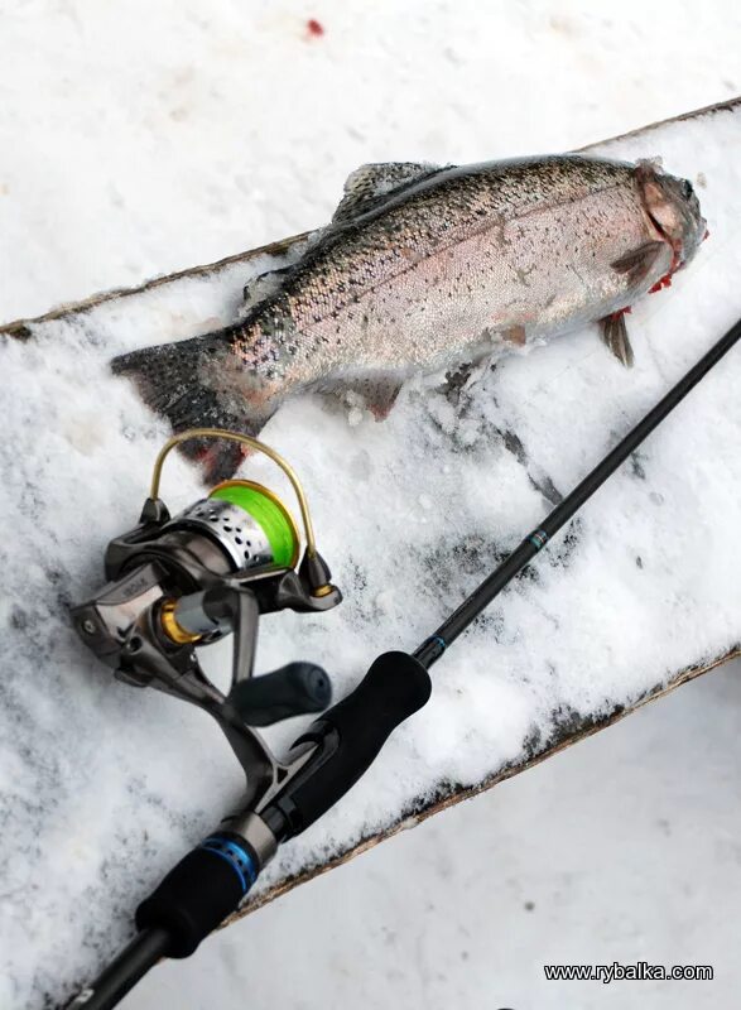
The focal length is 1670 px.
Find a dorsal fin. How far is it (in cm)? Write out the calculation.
Pixel: (378, 186)
Edges: (335, 211), (441, 166)
Apparent size = √((441 − 335)² + (211 − 166)²) = 115 px
True size ≈ 6.0 cm
Depth = focal length × true size ÷ apparent size = 1670 × 6.0 ÷ 115 = 87.1 cm
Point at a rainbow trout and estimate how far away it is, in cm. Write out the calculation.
Pixel: (432, 285)
Edges: (139, 386), (694, 195)
Apparent size = √((694 − 139)² + (386 − 195)²) = 587 px
True size ≈ 29.3 cm
Depth = focal length × true size ÷ apparent size = 1670 × 29.3 ÷ 587 = 83.4 cm
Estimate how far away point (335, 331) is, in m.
0.792
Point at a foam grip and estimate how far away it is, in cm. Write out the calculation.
Pixel: (352, 737)
Edges: (284, 836), (415, 659)
Apparent size = √((415 − 284)² + (836 − 659)²) = 220 px
True size ≈ 9.5 cm
Depth = focal length × true size ÷ apparent size = 1670 × 9.5 ÷ 220 = 72.1 cm
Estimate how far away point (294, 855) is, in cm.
73.0
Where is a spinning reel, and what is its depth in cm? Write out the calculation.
Pixel: (212, 605)
Edges: (182, 433), (250, 804)
Apparent size = √((250 − 182)² + (804 − 433)²) = 377 px
True size ≈ 15.5 cm
Depth = focal length × true size ÷ apparent size = 1670 × 15.5 ÷ 377 = 68.7 cm
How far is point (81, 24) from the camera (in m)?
1.105
